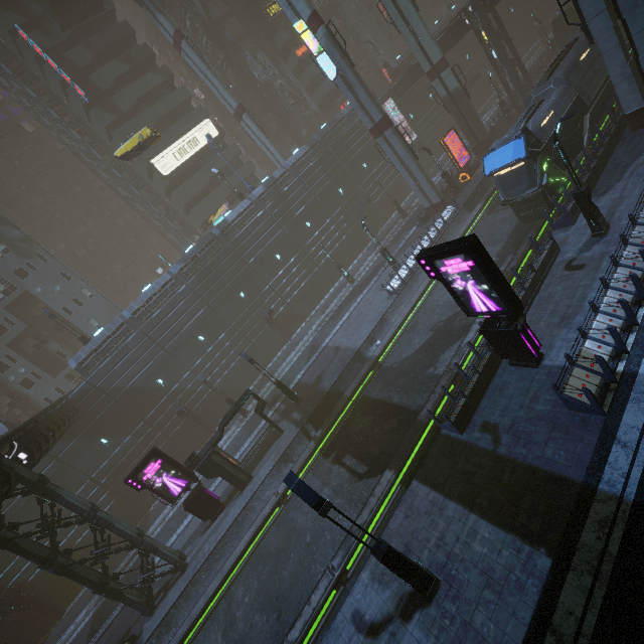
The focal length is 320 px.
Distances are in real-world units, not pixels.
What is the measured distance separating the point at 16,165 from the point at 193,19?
130ft

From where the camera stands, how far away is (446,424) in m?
12.6

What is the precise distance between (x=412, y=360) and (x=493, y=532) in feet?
36.4

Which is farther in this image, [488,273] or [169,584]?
[169,584]

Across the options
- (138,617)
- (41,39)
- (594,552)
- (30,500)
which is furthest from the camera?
(41,39)

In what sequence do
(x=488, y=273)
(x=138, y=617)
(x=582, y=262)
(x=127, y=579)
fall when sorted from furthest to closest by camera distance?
(x=127, y=579) > (x=138, y=617) > (x=582, y=262) > (x=488, y=273)

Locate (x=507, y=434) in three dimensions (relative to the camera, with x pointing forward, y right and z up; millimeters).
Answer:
(11266, 6495, -3925)

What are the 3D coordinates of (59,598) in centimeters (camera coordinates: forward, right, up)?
(2697, -2195, -2313)

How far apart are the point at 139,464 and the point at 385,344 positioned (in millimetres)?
16845

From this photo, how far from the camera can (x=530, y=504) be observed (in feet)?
30.6

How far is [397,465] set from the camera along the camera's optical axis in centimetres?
1408

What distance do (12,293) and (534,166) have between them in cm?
5118

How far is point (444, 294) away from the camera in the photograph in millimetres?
22703

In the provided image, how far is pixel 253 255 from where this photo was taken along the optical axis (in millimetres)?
34969

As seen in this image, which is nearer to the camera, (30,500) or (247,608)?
(247,608)

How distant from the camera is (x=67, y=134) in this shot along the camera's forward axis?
140 ft

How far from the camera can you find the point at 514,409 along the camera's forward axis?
1174 centimetres

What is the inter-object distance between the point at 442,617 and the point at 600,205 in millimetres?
19088

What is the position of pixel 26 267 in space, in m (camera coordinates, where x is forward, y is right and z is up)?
(37.38, -34.28, 6.37)

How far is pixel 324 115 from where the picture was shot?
5359 cm

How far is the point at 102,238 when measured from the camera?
6162 cm

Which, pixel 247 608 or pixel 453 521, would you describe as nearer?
pixel 453 521

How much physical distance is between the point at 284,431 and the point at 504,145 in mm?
22361
